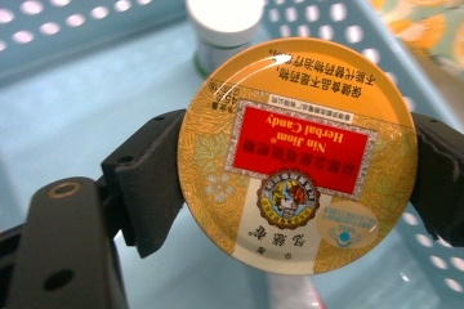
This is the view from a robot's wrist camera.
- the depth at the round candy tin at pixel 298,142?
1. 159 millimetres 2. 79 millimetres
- 2
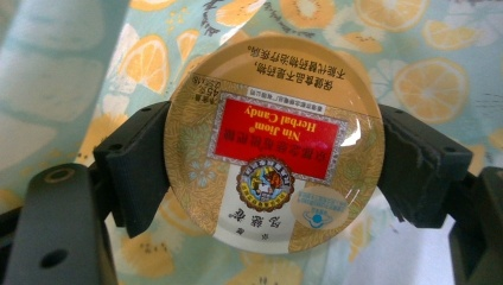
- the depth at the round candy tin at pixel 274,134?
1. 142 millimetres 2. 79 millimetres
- 2
